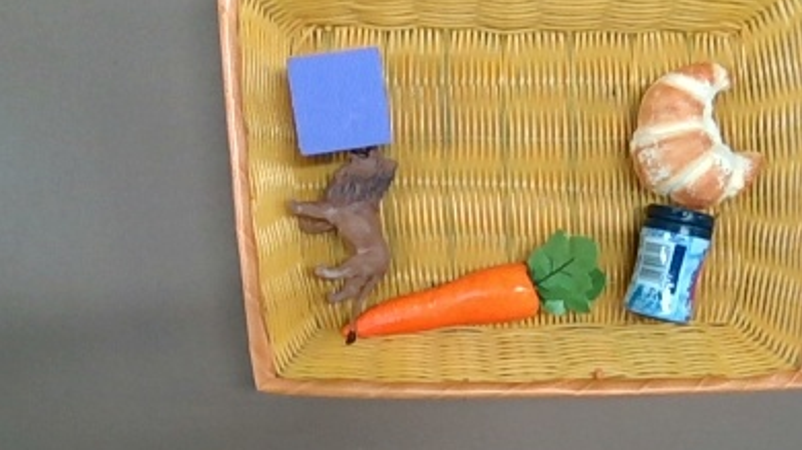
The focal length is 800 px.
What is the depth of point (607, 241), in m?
0.576
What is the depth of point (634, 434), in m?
0.590
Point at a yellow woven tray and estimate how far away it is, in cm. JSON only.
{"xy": [521, 56], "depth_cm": 55.6}
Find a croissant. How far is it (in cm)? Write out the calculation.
Position in the image: (681, 155)
Endpoints: (663, 76), (715, 203)
Size in the image = sqrt((715 - 663)^2 + (203 - 76)^2) = 137 px
Real size: about 9.3 cm
Distance from the camera = focal length * real size / size in the image = 800 * 9.3 / 137 = 54.3 cm
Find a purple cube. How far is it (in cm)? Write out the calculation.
Position in the image: (338, 87)
Endpoints: (333, 51), (346, 149)
Size in the image = sqrt((346 - 333)^2 + (149 - 51)^2) = 99 px
Real size: about 6.1 cm
Distance from the camera = focal length * real size / size in the image = 800 * 6.1 / 99 = 49.3 cm
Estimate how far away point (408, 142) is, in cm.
56.7
